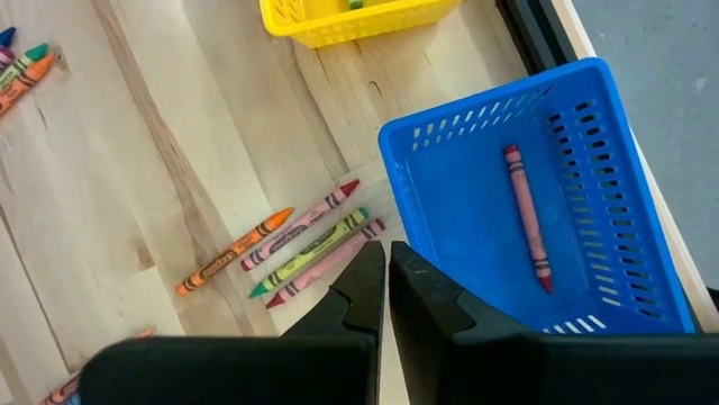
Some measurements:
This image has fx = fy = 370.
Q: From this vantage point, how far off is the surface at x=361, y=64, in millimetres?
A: The range from the camera to the surface at x=361, y=64 is 233 mm.
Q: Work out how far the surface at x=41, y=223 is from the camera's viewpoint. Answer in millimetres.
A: In camera coordinates, the surface at x=41, y=223 has a depth of 247 mm.
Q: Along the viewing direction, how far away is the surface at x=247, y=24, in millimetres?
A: The z-distance from the camera to the surface at x=247, y=24 is 238 mm.
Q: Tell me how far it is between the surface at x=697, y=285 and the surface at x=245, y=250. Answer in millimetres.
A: Straight-line distance, the surface at x=697, y=285 to the surface at x=245, y=250: 280 mm.
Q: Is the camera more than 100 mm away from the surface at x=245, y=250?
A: Yes.
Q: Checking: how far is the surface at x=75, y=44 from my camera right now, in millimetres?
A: The range from the camera to the surface at x=75, y=44 is 244 mm.
